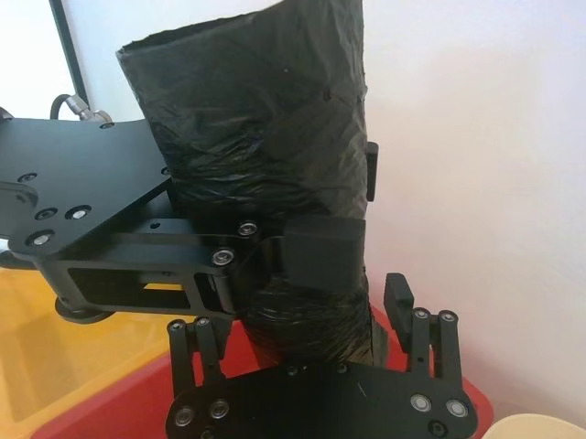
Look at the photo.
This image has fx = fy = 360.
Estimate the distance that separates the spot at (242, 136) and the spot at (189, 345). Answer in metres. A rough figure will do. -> 0.09 m
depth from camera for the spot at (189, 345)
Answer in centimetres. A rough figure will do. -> 14 cm
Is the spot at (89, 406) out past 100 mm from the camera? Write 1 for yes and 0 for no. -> 1
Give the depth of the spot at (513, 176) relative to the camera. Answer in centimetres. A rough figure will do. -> 21 cm
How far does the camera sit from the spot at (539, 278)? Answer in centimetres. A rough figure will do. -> 22 cm
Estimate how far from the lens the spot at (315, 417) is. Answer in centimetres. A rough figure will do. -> 10 cm
